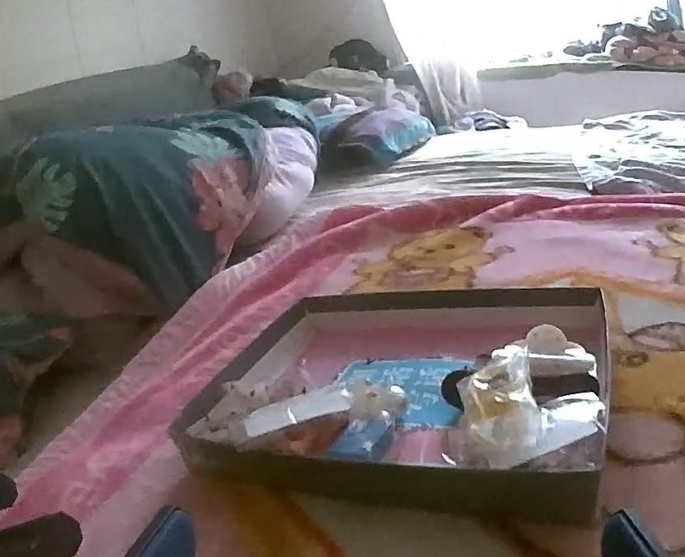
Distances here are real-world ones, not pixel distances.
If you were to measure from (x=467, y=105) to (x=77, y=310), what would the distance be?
97.94 inches

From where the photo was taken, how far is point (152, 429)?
441 millimetres

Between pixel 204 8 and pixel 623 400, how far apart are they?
276.2 cm

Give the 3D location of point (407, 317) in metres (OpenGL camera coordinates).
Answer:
(0.063, -0.037, -0.484)

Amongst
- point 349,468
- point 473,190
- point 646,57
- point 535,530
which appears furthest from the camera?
point 646,57

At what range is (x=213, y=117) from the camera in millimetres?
908

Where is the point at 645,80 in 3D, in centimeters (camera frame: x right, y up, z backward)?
(161.0, 118.7, -228.9)

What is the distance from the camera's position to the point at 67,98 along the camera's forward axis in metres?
1.532

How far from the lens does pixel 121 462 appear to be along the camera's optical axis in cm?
39.9

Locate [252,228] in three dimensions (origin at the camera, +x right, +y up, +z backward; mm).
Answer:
(-155, 88, -860)

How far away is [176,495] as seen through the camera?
13.22 inches

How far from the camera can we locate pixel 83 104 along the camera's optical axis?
156.7cm

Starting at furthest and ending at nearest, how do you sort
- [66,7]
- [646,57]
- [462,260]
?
1. [646,57]
2. [66,7]
3. [462,260]

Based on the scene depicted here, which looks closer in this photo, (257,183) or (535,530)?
(535,530)

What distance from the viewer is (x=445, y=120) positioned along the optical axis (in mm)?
2626

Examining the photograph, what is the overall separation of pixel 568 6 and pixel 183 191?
286.2cm

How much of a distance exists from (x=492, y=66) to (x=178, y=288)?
2.582 meters

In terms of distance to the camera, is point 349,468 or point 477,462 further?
point 349,468

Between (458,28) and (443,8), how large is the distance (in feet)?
0.493

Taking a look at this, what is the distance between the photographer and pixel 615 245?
553mm

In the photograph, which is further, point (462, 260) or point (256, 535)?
point (462, 260)

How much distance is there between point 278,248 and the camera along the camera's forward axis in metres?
0.776

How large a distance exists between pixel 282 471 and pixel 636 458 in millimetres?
226
